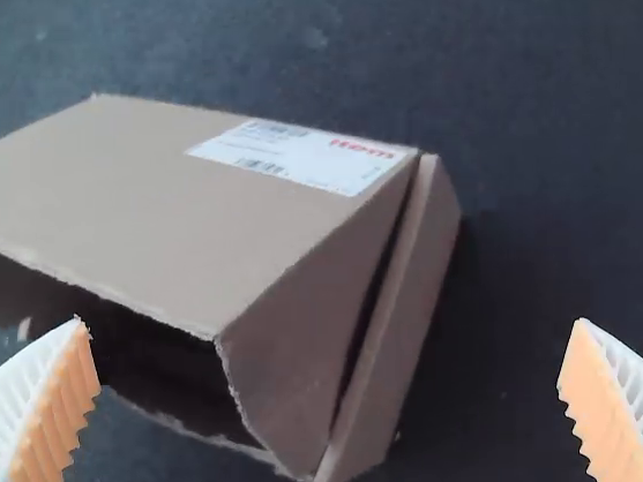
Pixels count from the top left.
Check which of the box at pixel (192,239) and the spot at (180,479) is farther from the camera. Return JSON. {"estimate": "spot at (180,479)"}
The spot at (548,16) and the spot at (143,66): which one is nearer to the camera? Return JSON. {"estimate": "spot at (548,16)"}
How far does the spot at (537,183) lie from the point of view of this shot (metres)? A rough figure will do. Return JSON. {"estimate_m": 0.30}
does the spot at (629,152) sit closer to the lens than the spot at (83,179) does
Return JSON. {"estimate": false}
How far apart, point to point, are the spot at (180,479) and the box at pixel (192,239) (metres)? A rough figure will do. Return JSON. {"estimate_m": 0.22}
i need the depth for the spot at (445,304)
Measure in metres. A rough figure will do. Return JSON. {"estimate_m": 0.31}
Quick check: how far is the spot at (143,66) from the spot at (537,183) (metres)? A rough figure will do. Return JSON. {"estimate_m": 0.27}
